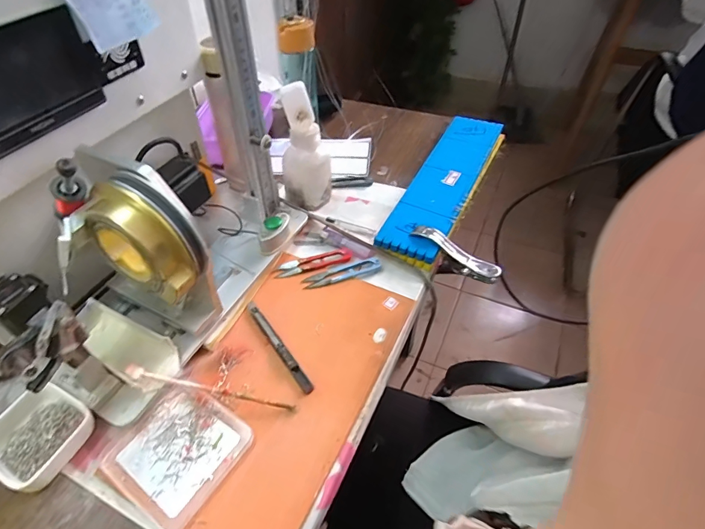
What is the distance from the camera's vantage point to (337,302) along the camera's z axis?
19.59 inches

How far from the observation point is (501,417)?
1.241ft

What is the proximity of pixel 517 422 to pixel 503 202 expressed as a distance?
1.51m

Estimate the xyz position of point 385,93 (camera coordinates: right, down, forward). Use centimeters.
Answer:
(15.9, -85.7, 210.0)

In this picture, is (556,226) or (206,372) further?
(556,226)

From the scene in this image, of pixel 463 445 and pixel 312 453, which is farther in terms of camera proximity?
pixel 463 445

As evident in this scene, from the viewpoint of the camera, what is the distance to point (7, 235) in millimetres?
373

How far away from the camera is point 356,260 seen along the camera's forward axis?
55.0 cm

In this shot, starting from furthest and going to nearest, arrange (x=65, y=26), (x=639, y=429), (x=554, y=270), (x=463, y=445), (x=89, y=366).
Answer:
(x=554, y=270), (x=463, y=445), (x=89, y=366), (x=65, y=26), (x=639, y=429)

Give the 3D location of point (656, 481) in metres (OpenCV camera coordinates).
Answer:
(0.076, 0.055, 0.114)

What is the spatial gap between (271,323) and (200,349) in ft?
0.27

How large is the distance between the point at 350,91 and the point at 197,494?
6.431ft

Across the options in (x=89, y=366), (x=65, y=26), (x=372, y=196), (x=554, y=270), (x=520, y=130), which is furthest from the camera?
(x=520, y=130)

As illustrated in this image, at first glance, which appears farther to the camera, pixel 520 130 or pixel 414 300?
pixel 520 130

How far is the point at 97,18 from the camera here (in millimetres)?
347

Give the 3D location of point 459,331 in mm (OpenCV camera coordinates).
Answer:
(316, 203, 1289)

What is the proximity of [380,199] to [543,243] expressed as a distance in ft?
3.71

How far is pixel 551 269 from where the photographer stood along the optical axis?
1569 mm

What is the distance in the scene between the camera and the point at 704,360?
0.12 meters

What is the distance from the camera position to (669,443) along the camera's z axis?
0.12 meters

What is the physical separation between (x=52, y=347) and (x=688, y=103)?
3.918 ft

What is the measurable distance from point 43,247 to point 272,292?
0.830 ft

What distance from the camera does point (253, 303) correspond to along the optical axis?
0.49 metres
